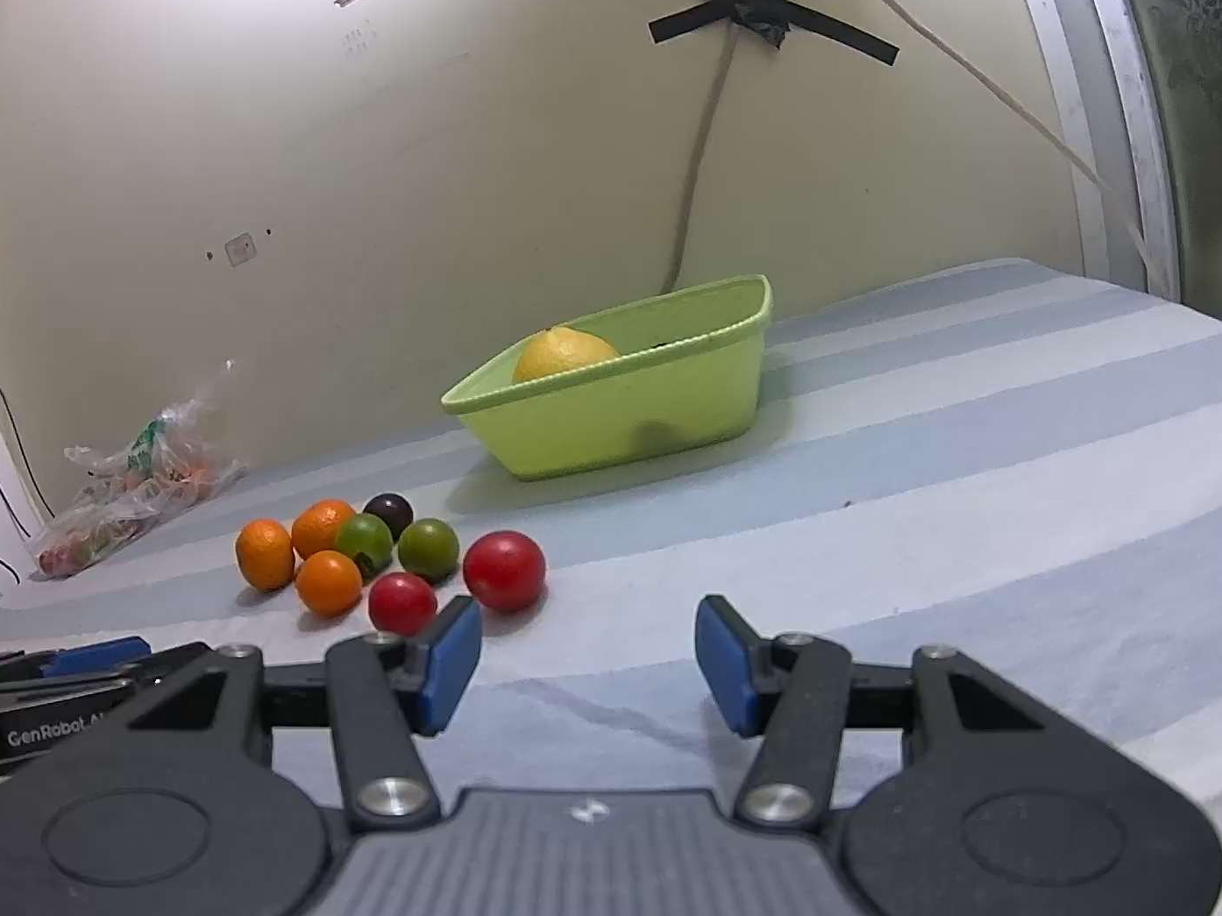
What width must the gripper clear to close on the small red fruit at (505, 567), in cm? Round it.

about 3 cm

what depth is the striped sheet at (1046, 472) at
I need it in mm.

about 186 mm

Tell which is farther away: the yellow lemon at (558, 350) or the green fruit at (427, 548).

the yellow lemon

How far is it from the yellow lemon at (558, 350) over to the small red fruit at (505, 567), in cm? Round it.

about 15 cm

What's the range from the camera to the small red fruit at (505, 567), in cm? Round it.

about 22 cm

